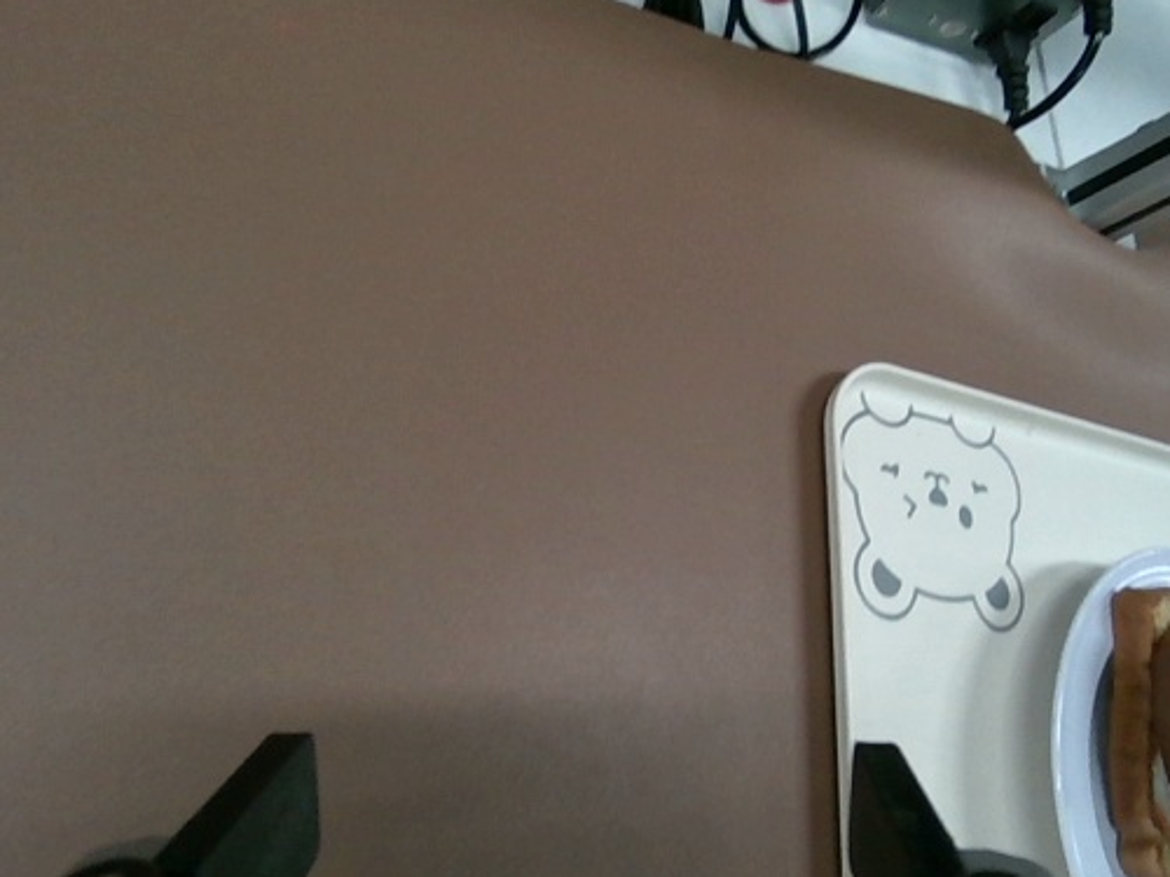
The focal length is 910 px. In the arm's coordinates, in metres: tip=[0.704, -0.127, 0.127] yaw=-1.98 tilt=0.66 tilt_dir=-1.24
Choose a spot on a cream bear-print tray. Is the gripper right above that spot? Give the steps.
Cream bear-print tray: at (981, 508)
Going straight down, the gripper lands at: (397, 784)
Offset right in the picture ≈ 0.267 m
Offset up in the picture ≈ 0.116 m
Picture right, in the arm's axes = (cos(yaw), sin(yaw)) = (cos(-1.98), sin(-1.98)) = (-0.398, -0.917)
Picture up, in the arm's axes = (-sin(yaw), cos(yaw)) = (0.917, -0.398)
Move = offset right × picture right + offset up × picture up = 0.267 × (-0.398, -0.917) + 0.116 × (0.917, -0.398) = (0.000, -0.291) m
Target = tip + move = (0.704, -0.127) + (0.000, -0.291) = (0.704, -0.418) m
Length of the move = √(0.000² + (-0.291)²) = 0.291 m
Lined up (within 0.02 m)? 0.291 ≥ 0.02, so no
